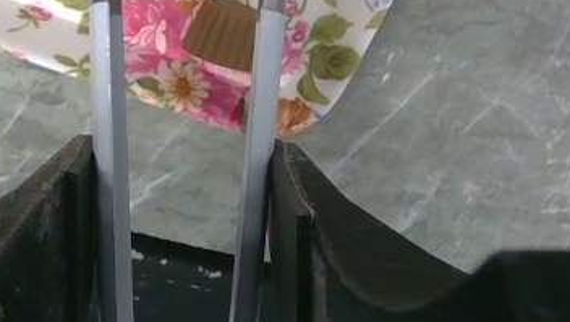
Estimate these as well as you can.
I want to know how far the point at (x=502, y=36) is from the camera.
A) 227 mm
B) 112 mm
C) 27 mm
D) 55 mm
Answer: A
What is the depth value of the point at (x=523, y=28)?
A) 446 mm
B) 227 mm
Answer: B
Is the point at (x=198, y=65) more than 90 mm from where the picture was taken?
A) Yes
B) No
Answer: A
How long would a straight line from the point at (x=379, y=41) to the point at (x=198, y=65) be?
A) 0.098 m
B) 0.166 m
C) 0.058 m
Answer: C
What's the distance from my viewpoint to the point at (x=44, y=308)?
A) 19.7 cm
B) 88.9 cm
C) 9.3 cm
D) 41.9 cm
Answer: C
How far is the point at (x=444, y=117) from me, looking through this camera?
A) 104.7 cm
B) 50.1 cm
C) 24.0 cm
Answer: C
